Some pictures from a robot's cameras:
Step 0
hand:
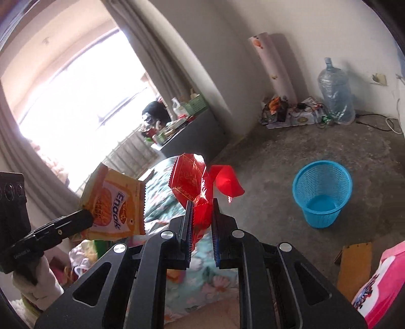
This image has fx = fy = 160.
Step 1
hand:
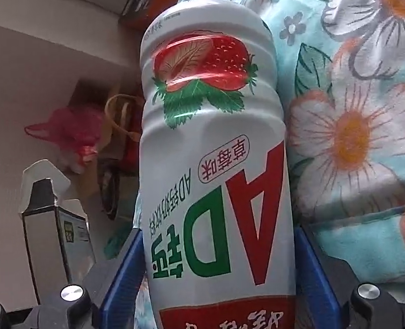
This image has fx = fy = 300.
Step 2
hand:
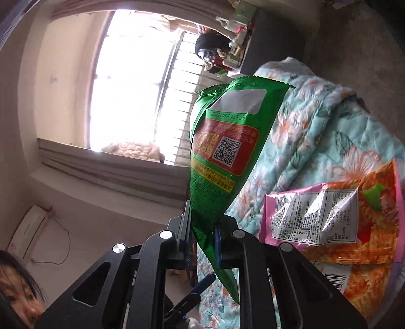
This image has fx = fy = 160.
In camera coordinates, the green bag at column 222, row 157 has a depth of 8.6 centimetres.
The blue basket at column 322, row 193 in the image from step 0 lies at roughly 59.1 centimetres from the camera.
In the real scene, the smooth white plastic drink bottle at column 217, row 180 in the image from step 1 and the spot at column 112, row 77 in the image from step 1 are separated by 120.4 centimetres, point to point.
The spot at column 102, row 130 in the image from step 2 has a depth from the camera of 237.9 centimetres.
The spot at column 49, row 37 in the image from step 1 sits 96.1 centimetres from the camera.
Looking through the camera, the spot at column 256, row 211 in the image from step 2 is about 24.4 centimetres away.
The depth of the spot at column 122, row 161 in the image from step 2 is 141.3 centimetres.
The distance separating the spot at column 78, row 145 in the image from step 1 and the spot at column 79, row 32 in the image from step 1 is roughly 47.2 centimetres.
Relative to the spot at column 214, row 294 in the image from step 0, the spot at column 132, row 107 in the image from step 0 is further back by 197.3 centimetres.
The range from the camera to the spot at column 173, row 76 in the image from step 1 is 10.7 centimetres.
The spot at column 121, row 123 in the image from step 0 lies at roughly 216.4 centimetres from the camera.
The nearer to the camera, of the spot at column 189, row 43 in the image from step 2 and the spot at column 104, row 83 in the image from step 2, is the spot at column 189, row 43 in the image from step 2.
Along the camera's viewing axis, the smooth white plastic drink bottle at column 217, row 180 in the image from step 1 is 9.5 centimetres out.
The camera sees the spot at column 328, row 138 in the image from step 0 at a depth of 79.6 centimetres.
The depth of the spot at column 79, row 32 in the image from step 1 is 104.1 centimetres.
